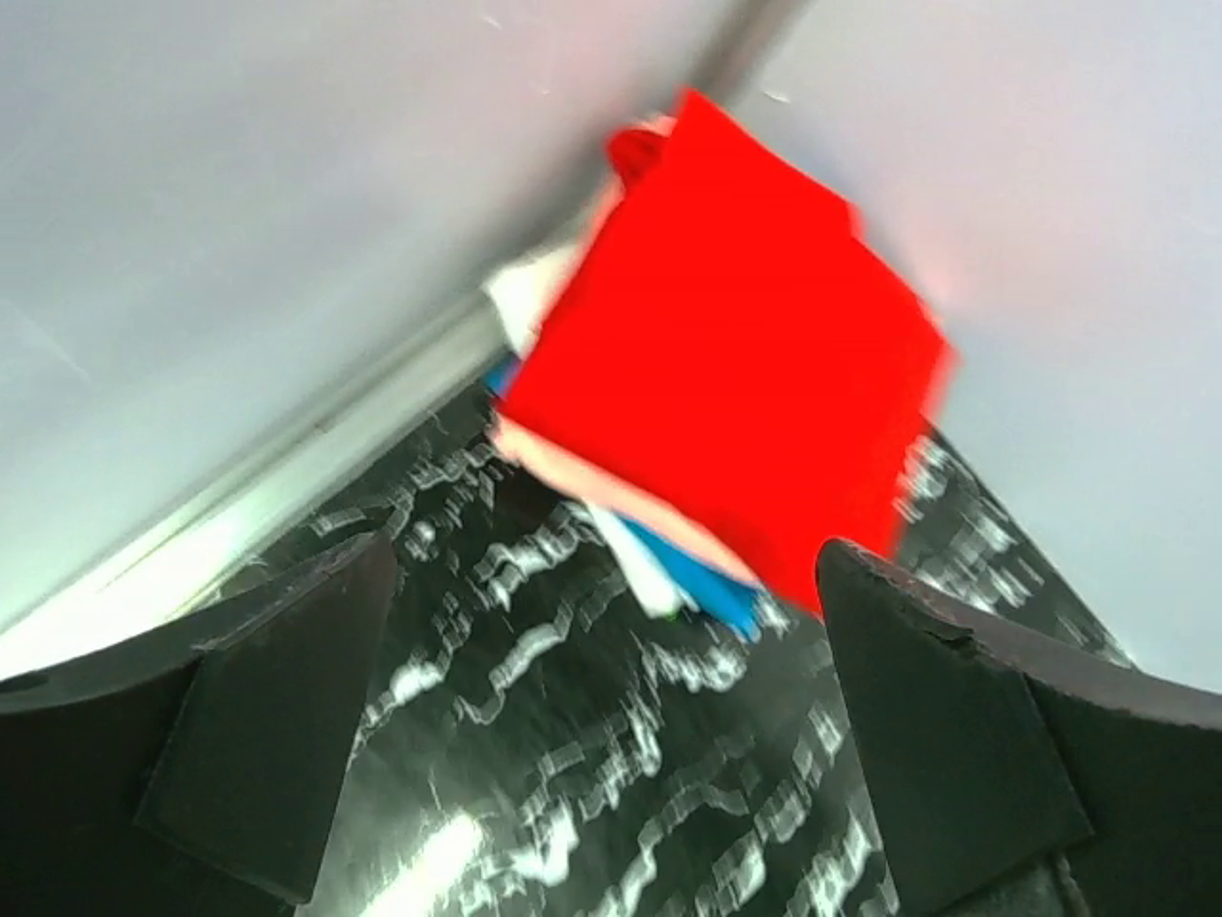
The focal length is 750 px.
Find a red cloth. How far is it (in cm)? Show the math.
Pixel: (732, 358)
Endpoints: (669, 502), (853, 216)
Apparent span = √((853 - 669)² + (502 - 216)²) = 340 px
True span ≈ 19.7 cm
Depth = focal length × true span / apparent span = 750 × 19.7 / 340 = 43.5 cm
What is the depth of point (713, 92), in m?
0.483
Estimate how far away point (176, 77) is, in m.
0.170
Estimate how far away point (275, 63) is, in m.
0.187
